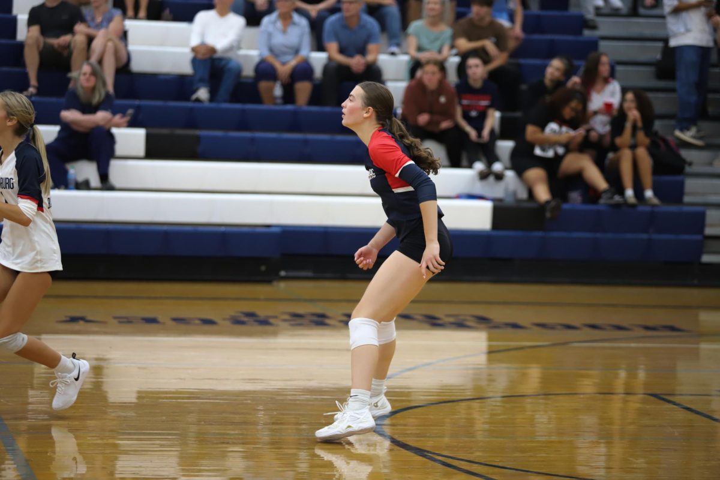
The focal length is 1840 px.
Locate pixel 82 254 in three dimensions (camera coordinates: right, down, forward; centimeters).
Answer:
(-234, 12, 1552)

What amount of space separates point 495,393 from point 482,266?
8.03 metres

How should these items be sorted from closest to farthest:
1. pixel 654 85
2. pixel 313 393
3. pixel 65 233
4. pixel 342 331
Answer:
pixel 313 393 < pixel 342 331 < pixel 65 233 < pixel 654 85

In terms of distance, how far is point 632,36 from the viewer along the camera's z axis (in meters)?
22.3

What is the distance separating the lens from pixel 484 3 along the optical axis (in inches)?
760

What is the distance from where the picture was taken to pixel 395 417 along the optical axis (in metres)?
8.01

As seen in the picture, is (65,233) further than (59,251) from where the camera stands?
Yes

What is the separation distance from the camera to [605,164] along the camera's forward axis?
18.4 metres

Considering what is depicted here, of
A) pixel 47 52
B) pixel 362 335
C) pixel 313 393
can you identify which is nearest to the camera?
pixel 362 335

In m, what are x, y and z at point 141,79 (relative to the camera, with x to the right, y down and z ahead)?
(-2.24, -1.65, 18.84)

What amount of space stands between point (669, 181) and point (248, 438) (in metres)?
12.0

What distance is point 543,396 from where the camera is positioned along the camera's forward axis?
353 inches

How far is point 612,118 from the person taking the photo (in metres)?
18.4

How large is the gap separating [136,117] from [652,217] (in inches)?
201

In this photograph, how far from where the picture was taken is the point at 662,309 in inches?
580

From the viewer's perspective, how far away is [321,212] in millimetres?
16656

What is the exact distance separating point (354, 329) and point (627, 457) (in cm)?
116

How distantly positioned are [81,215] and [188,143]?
2.05 metres

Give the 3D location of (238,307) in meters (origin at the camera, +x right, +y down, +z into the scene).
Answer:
(-0.89, 0.50, 13.51)

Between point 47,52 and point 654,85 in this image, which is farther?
point 654,85

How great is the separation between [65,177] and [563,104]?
4.76 metres

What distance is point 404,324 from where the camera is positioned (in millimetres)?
12672

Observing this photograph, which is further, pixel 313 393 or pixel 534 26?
pixel 534 26
